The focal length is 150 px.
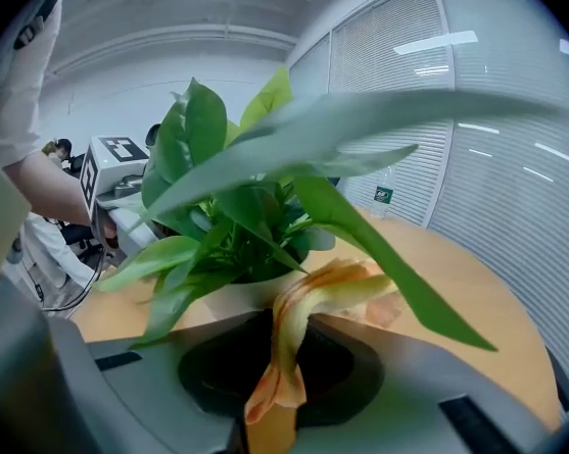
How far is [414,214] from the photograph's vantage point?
0.689 m

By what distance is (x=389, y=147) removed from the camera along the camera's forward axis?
779 millimetres

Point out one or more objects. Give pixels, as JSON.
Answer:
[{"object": "yellow-orange cloth", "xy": [296, 308]}]

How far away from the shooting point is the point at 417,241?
397mm

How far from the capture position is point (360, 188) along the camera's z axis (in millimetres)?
1052

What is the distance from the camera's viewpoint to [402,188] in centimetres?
74.1

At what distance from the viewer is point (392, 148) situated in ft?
2.497

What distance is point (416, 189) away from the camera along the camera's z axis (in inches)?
26.21

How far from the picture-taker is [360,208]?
2.239 feet
